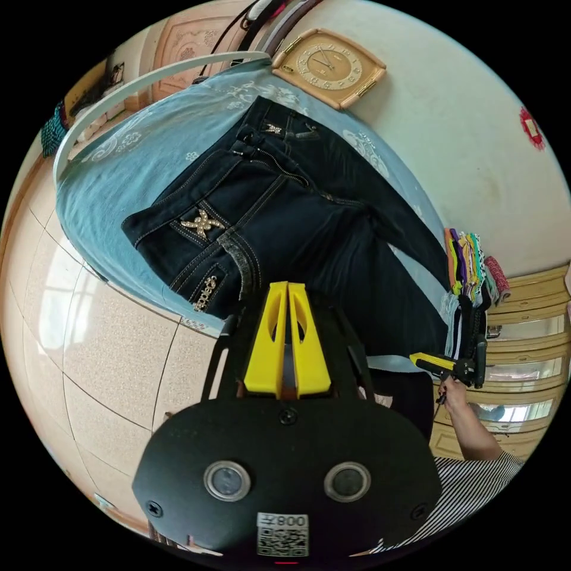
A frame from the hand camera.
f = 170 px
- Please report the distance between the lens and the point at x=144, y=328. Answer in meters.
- 0.750 metres
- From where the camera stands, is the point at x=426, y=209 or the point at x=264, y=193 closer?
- the point at x=264, y=193
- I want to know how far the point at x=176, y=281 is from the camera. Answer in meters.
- 0.219 metres
